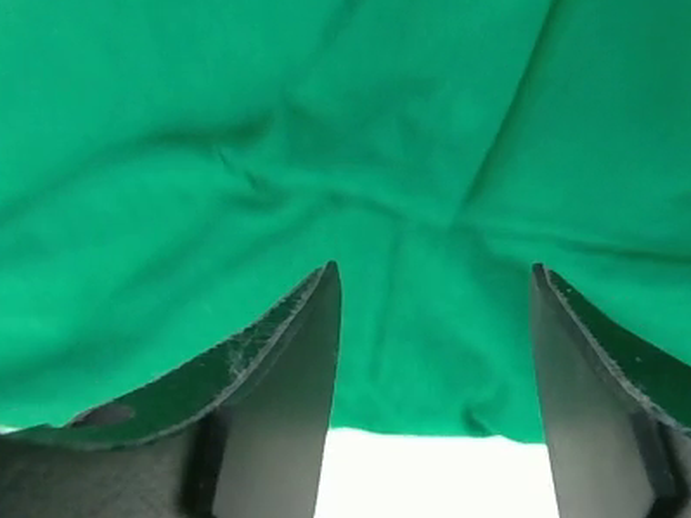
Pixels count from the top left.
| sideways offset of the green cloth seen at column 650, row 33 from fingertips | Right by 60 mm |
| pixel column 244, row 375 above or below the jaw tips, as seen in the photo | Below |
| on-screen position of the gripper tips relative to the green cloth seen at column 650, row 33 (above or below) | Below |
